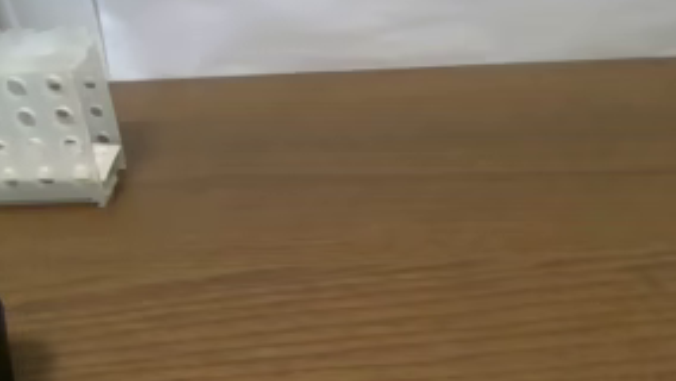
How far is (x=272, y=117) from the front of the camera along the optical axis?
1.857ft

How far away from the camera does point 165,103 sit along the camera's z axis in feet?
1.961

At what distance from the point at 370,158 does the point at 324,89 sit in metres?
0.114

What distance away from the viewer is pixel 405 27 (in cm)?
61.1

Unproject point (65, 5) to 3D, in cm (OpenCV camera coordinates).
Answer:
(-20.9, -14.2, 61.3)

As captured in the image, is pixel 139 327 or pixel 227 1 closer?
pixel 139 327

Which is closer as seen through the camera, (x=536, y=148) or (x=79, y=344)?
(x=79, y=344)

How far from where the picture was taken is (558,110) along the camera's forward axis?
54.4 centimetres

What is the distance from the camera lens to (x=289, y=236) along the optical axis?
43.5 cm

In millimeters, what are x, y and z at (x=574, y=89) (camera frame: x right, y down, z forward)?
(176, -75, 573)

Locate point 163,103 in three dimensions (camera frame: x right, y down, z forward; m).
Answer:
(-0.132, -0.066, 0.598)

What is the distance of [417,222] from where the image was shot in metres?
0.440

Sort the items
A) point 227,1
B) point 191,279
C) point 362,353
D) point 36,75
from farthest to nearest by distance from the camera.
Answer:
point 227,1 > point 36,75 > point 191,279 > point 362,353

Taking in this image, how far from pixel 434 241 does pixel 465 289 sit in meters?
0.045

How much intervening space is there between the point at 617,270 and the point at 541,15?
27.6 centimetres

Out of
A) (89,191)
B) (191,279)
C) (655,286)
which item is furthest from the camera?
(89,191)

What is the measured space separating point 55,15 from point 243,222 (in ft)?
0.917

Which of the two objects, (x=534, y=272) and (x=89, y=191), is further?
(x=89, y=191)

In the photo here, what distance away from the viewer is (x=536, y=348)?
347mm

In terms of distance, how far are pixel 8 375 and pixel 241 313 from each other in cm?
10.8

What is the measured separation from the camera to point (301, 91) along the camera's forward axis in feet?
1.965

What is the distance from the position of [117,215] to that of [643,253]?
299mm

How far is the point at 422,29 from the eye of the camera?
61.2 centimetres
